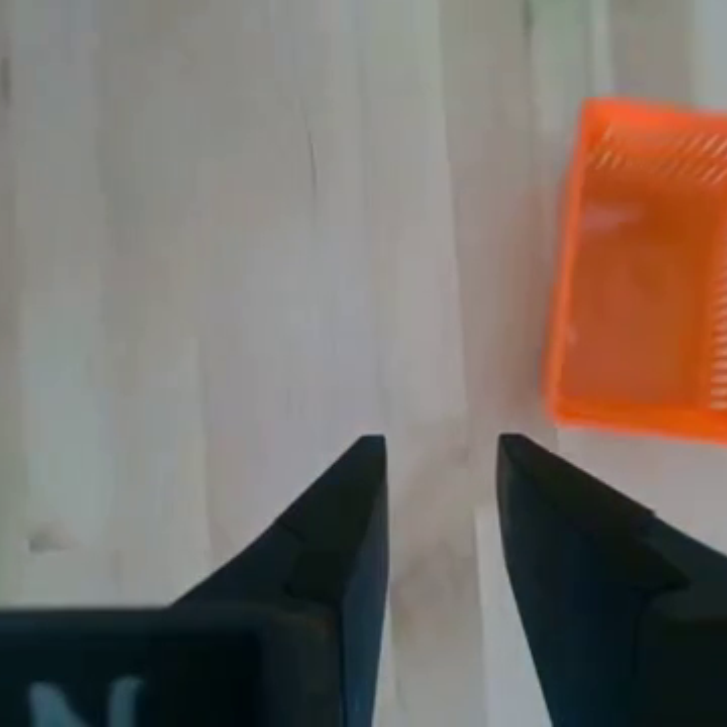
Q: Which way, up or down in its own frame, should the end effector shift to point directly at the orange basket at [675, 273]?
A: Down.
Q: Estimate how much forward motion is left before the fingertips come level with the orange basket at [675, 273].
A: 0.256 m.
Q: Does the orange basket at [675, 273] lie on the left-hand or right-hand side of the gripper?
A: Right.
